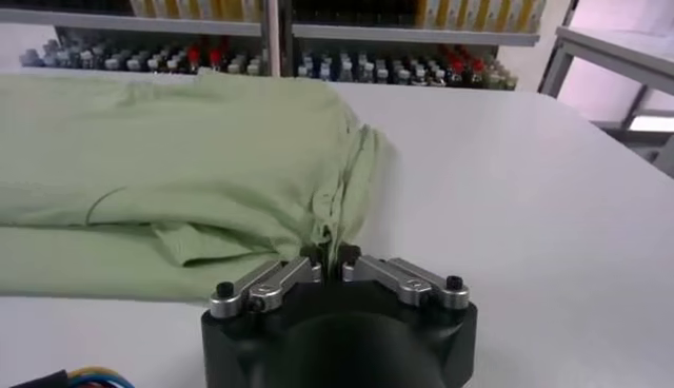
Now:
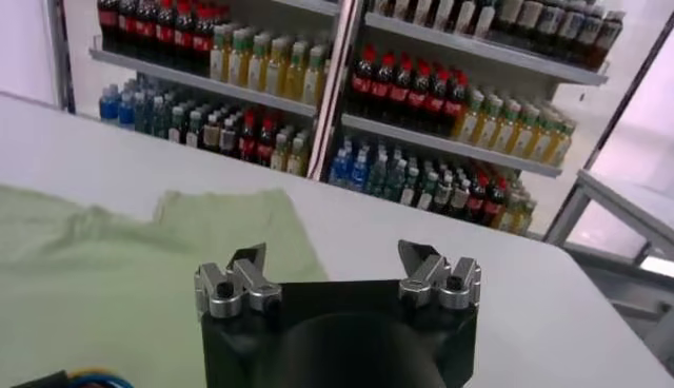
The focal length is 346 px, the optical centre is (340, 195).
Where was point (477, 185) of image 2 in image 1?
[452, 73]
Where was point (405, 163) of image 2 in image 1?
[372, 66]
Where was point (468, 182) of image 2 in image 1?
[442, 73]
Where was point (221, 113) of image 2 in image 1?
[162, 56]
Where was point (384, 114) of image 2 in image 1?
[338, 14]
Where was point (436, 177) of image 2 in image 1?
[408, 75]
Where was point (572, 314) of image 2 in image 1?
[562, 148]
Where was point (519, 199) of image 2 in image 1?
[499, 80]
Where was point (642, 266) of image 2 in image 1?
[632, 128]
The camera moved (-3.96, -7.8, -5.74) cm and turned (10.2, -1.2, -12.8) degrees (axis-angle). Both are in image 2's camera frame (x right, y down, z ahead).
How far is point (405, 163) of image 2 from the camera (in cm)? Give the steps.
Same point in image 1: (372, 66)
Lens distortion: small
Corrected for the turn = (372, 66) rotated by (-10.2, 1.2, 12.8) degrees = (398, 142)
Disparity in y = 142 - 163 = -21 px
Pixels from centre = 142 - 195 = -53 px
Depth = (focal length × move down - pixels from centre × move ahead) / disparity = (346 × (-7.8) - (-53) × (-5.74)) / (-21) = (-2698.8 - 304.22) / (-21) = -3003.02 / (-21) = 143.0 cm
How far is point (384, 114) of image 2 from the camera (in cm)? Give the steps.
Same point in image 1: (338, 14)
Lens distortion: small
Corrected for the turn = (338, 14) rotated by (-10.2, 1.2, 12.8) degrees = (376, 90)
Disparity in y = 90 - 114 = -24 px
Pixels from centre = 90 - 195 = -105 px
Depth = (focal length × move down - pixels from centre × move ahead) / disparity = (346 × (-7.8) - (-105) × (-5.74)) / (-24) = (-2698.8 - 602.7) / (-24) = -3301.5 / (-24) = 137.6 cm
